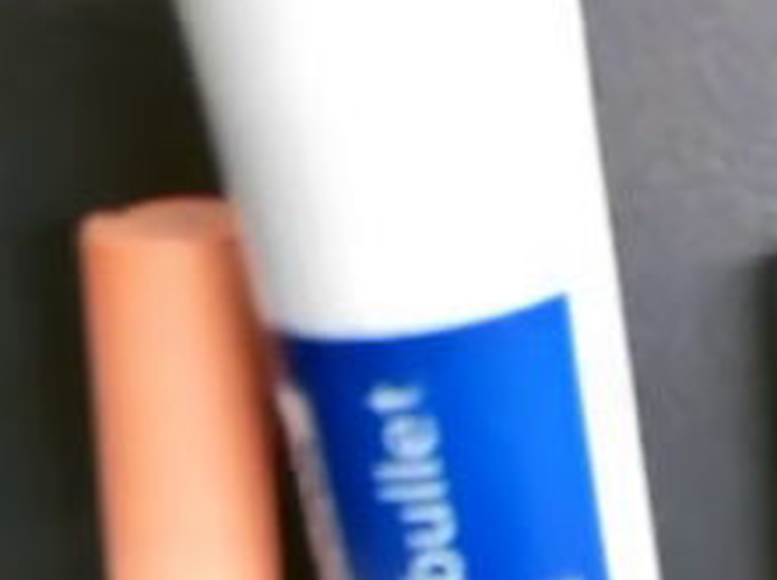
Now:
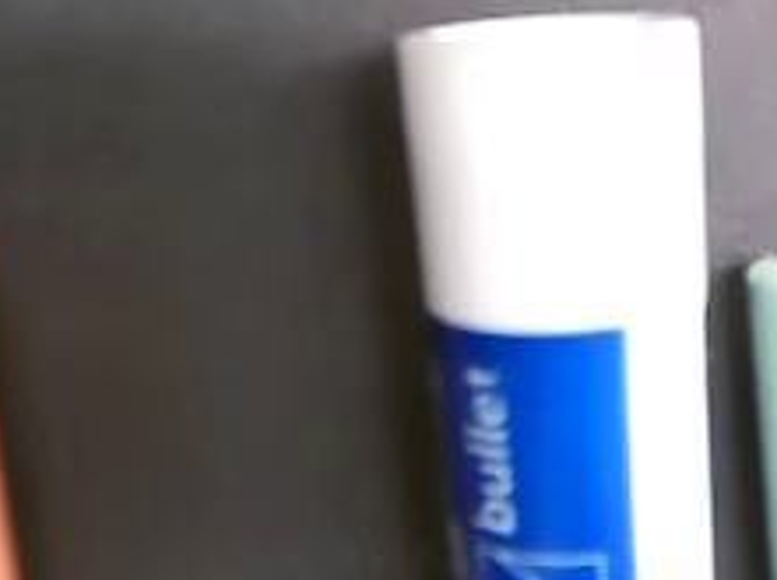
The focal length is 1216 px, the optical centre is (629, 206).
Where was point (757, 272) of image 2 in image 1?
out of view
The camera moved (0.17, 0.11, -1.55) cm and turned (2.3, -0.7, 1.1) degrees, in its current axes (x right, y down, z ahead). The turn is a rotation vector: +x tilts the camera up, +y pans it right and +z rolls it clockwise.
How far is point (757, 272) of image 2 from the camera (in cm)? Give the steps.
Match in image 1: out of view, so can't triangulate
Depth by eye ≈ 8.2 cm
